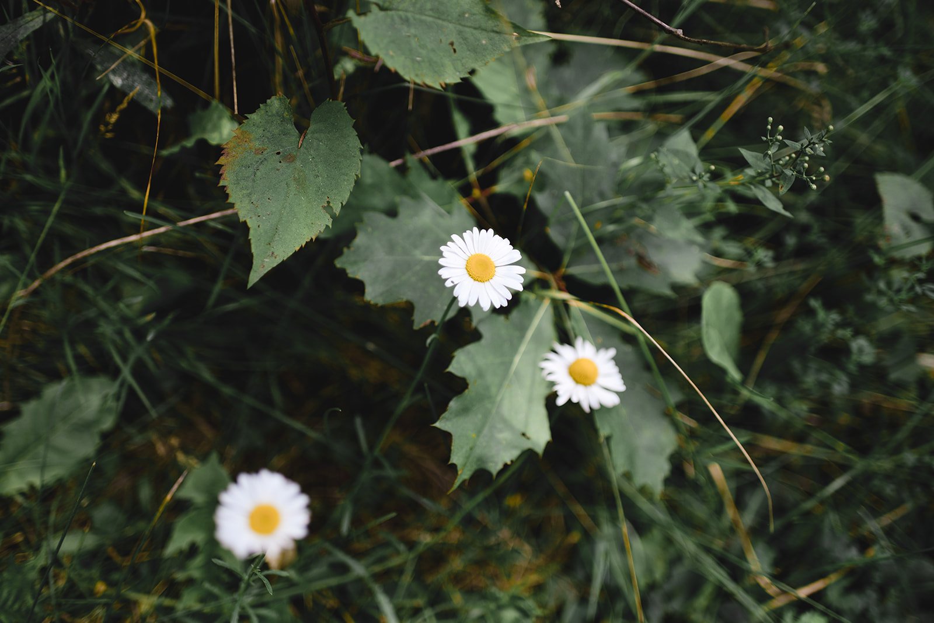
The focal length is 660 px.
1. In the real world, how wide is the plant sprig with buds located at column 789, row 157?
3.0 centimetres
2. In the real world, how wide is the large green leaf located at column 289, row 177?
5.0 centimetres
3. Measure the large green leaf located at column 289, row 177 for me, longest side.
7.5 centimetres
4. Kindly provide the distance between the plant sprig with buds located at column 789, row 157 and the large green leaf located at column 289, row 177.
21.1 centimetres
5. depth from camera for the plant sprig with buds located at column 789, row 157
28.4 centimetres
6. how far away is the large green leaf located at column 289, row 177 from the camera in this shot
25.3 centimetres
